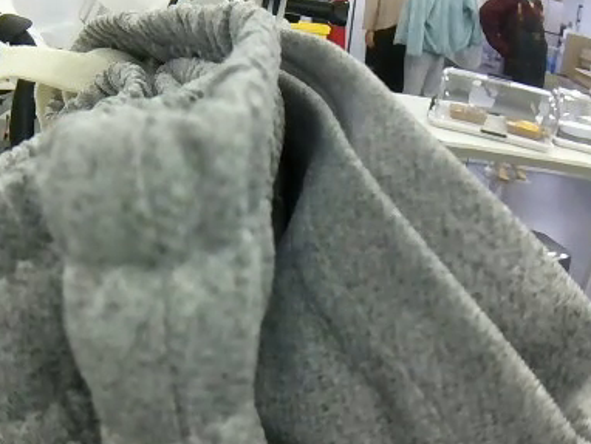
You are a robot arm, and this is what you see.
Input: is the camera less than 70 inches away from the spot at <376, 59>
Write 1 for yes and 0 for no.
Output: 0
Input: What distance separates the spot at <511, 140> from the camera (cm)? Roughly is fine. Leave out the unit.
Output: 182
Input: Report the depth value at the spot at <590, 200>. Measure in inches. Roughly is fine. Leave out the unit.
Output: 157
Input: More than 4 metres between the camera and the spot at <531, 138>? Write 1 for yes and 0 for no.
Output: 0
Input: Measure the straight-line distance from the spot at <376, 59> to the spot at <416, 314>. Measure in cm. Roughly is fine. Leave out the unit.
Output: 424
